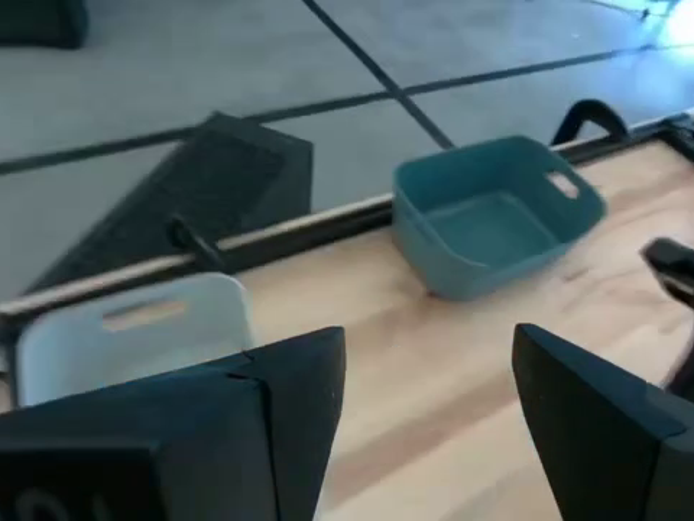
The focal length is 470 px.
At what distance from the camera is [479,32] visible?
2833 millimetres

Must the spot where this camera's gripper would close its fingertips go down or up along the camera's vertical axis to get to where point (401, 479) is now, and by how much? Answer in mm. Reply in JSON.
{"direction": "down", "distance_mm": 145}

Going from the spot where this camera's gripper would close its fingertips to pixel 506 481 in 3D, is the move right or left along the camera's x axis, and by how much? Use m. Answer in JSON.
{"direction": "right", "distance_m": 0.106}

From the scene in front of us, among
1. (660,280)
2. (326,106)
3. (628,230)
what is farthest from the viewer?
(326,106)

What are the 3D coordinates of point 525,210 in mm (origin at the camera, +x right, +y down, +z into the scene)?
(216, -60, 551)

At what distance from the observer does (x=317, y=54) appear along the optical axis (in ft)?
7.916

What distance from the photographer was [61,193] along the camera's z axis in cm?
163.2

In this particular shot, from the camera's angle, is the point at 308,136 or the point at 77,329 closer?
the point at 77,329

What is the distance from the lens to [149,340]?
37.2cm

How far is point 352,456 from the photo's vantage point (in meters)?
0.357

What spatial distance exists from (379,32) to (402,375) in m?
2.645

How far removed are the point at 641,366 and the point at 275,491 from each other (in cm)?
48.1

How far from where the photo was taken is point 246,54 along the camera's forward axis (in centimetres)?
234.0

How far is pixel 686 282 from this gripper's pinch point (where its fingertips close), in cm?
29.1

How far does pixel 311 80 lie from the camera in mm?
2255

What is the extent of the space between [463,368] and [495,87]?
231.9 centimetres

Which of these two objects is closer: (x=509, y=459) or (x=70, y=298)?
(x=509, y=459)

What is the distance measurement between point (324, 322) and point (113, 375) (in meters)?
0.172

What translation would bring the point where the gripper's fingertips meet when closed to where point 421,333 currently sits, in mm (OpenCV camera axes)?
(51, 48, 325)

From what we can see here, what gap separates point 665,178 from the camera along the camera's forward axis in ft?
2.102

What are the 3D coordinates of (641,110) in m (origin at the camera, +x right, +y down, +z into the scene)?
(1.625, -0.828, 2.456)

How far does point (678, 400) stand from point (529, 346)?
0.029 metres

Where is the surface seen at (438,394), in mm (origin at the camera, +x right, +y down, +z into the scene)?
(79, 115, 396)

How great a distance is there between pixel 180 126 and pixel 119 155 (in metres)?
0.264

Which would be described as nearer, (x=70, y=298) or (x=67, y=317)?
(x=67, y=317)

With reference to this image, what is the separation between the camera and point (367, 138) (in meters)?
2.003

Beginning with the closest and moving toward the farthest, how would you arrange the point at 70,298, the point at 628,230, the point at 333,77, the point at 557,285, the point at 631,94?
the point at 70,298, the point at 557,285, the point at 628,230, the point at 333,77, the point at 631,94
